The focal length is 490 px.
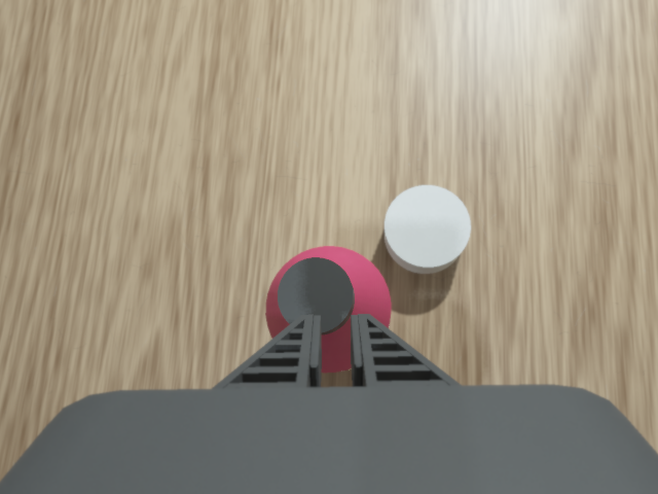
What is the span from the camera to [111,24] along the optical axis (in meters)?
0.42

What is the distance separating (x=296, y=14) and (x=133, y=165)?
0.18m

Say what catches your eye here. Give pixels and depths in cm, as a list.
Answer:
- cap [427,228]: 32.3 cm
- bottle [328,297]: 19.1 cm

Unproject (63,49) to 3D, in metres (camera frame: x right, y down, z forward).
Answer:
(-0.225, -0.166, 0.417)

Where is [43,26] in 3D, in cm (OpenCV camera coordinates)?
(-24.6, -19.0, 42.4)

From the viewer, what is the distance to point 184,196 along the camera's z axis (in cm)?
37.4

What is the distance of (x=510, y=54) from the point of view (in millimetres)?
373

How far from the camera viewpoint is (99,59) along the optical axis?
41.1 centimetres

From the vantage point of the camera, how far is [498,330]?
32.8 centimetres

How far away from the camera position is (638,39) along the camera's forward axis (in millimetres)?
365

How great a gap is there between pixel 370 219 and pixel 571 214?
0.461 ft

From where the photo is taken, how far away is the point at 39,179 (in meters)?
0.39

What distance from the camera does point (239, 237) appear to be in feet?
1.19
